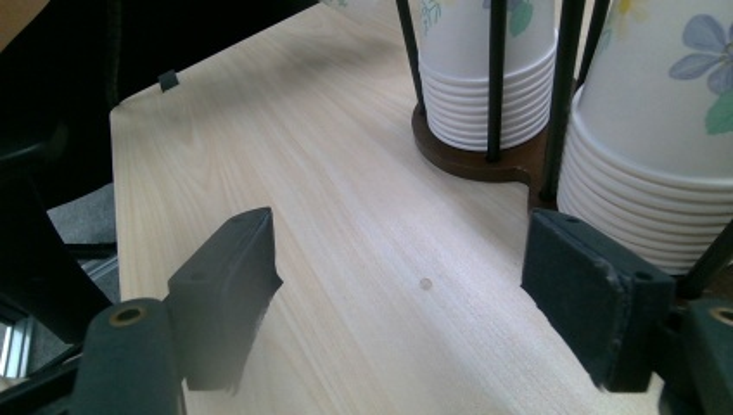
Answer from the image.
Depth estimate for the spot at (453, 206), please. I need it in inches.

The spot at (453, 206) sits about 8.2 in away.

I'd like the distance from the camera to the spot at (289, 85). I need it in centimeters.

34.9 cm from the camera.

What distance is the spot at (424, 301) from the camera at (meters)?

Roughly 0.177 m.

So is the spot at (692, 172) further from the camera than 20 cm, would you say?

nope

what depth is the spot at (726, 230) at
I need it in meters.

Around 0.112 m.

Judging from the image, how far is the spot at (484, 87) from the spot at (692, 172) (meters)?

Best guess: 0.094 m.

